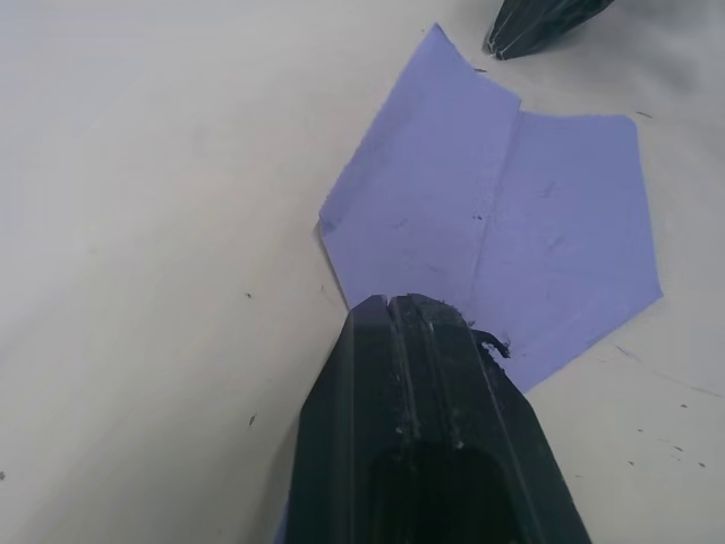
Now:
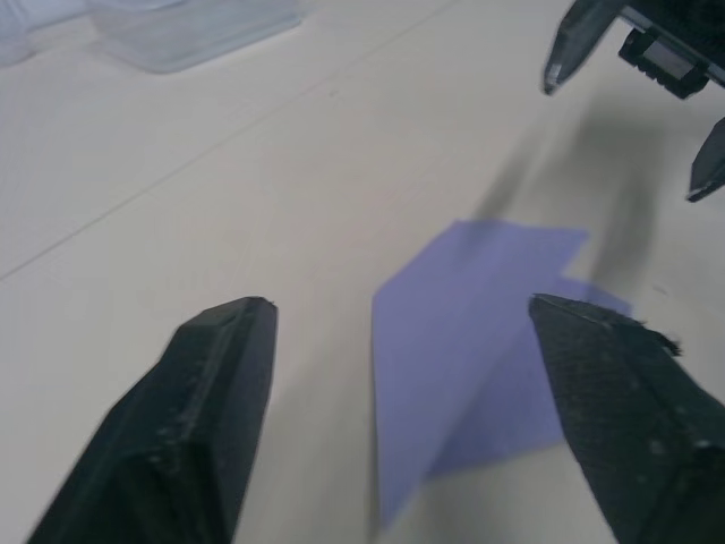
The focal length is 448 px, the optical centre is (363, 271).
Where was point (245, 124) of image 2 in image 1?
out of view
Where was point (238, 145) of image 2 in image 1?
out of view
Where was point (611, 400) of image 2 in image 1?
on the gripper
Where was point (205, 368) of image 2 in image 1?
on the gripper
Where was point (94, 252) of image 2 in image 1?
out of view
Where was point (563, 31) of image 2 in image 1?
out of view
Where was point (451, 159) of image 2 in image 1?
out of view
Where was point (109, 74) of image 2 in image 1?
out of view
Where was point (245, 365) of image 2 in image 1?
on the gripper
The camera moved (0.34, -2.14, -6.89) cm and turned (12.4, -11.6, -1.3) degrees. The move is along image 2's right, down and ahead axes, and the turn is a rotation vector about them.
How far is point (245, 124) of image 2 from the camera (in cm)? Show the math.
Match in image 1: out of view, so can't triangulate
Estimated depth ≈ 32.8 cm
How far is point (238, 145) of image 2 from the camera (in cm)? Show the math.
Match in image 1: out of view, so can't triangulate
Estimated depth ≈ 30.6 cm
